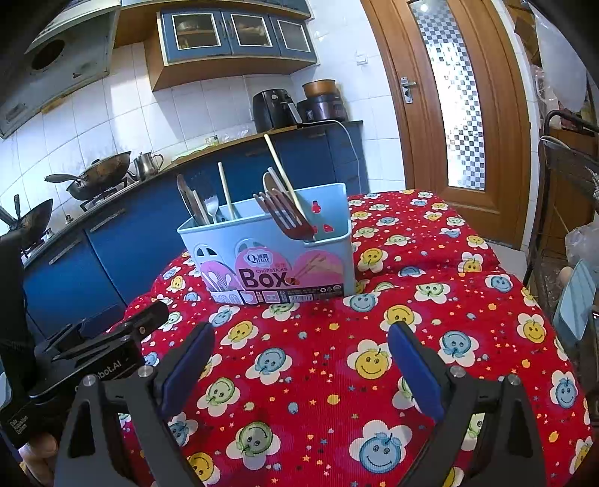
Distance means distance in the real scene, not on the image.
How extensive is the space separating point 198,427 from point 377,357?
6.27 inches

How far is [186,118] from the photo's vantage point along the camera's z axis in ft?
3.345

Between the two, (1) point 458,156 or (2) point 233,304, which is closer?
(2) point 233,304

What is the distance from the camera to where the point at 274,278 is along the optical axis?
24.1cm

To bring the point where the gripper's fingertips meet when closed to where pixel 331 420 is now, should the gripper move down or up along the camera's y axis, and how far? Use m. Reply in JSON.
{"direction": "down", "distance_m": 0.074}

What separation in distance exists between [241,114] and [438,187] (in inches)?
53.64

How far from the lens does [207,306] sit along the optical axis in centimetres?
28.1

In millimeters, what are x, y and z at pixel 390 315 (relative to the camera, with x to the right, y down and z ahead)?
(84, 51, 199)

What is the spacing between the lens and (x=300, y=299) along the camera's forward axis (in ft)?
0.834

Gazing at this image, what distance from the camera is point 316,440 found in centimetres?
11.9

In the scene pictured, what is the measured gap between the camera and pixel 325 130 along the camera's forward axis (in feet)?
3.720

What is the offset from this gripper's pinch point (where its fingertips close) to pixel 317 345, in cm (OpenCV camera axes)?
(1.4, 3.8, 6.4)

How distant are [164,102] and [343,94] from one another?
3.832ft

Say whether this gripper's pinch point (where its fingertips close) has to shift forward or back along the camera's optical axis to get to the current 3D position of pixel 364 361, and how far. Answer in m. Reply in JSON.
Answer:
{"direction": "forward", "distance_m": 0.037}

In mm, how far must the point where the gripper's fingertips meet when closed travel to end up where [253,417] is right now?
92

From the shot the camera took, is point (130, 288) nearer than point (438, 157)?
Yes

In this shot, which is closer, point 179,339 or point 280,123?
point 179,339

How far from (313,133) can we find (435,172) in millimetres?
796

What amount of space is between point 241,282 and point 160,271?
62.4 centimetres

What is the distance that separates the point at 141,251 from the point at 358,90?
154.8cm

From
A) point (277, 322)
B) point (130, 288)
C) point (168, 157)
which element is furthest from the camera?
point (168, 157)

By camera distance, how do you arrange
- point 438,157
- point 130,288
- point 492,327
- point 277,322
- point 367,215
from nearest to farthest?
point 492,327 → point 277,322 → point 367,215 → point 130,288 → point 438,157

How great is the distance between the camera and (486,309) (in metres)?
0.162

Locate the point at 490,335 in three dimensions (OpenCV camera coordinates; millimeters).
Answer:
(164, 64, 139)

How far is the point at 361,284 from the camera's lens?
10.91 inches

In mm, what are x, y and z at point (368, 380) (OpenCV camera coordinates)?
(52, 89, 150)

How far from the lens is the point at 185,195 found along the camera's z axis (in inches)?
10.33
